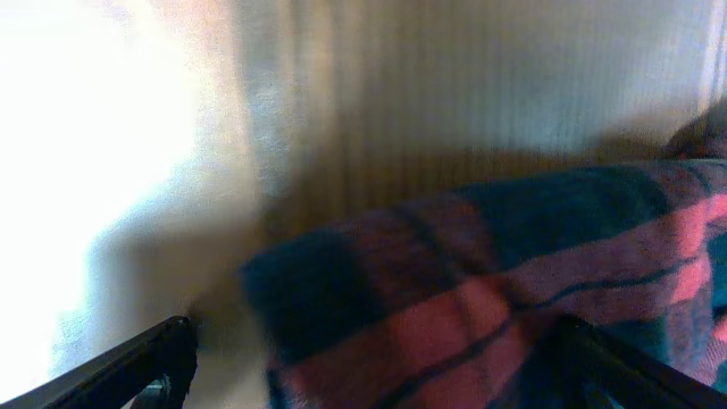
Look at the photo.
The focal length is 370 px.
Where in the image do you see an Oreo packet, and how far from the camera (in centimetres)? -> This photo doesn't show any Oreo packet.
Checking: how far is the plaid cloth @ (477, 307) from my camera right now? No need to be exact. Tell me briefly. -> 8 centimeters from the camera.
